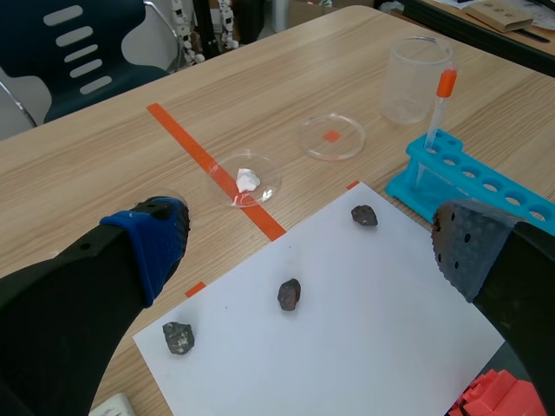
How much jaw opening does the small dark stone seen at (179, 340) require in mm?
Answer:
21 millimeters.
